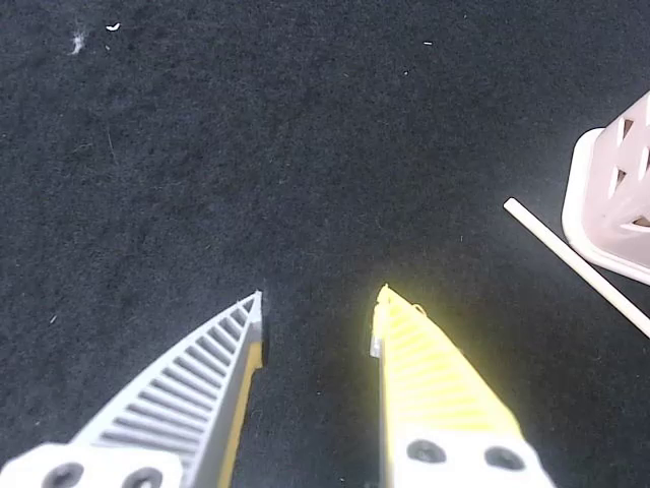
<question>So how far is the spot at <481, 219> from the spot at <642, 55> (meters)? Number only.</question>
<answer>0.147</answer>
<question>So how far is the spot at <266, 407> from the spot at <88, 233> (meters)? Number only.</question>
<answer>0.097</answer>
<question>So how far is the spot at <641, 22> from the spot at <454, 191> (meters)? Number only.</question>
<answer>0.168</answer>
<question>ok so the spot at <266, 407> and the spot at <641, 22>, which one is further away from the camera in this shot</question>
<answer>spot at <641, 22></answer>
<question>What is the depth value of the spot at <627, 443> (meters)? Number only.</question>
<answer>0.181</answer>
<question>Which is at less depth: the spot at <454, 191> or the spot at <642, 55>?</question>
<answer>spot at <454, 191></answer>
<question>Does the spot at <88, 233> fall at a range of less than 0.33m from the camera?</question>
<answer>yes</answer>
